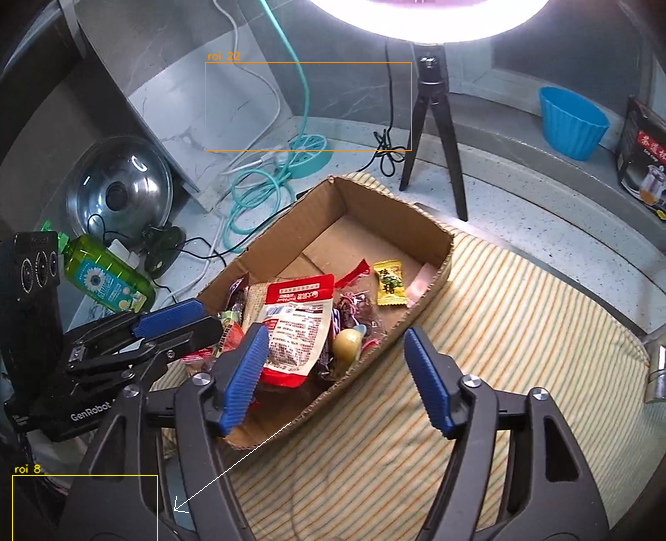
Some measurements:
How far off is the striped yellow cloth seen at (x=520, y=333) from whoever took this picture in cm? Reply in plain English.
The depth is 18.9 centimetres.
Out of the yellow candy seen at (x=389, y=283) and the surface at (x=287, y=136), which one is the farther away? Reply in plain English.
the surface at (x=287, y=136)
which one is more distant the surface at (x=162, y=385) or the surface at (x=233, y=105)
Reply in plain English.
The more distant is the surface at (x=233, y=105).
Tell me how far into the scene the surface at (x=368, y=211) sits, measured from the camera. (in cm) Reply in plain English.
Close to 28.1 centimetres.
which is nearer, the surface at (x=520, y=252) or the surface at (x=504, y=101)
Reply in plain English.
The surface at (x=520, y=252).
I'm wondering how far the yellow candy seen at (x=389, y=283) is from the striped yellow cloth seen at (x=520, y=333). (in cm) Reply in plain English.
Looks like 14.3 centimetres.
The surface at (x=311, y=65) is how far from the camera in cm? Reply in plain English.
38.5 centimetres.
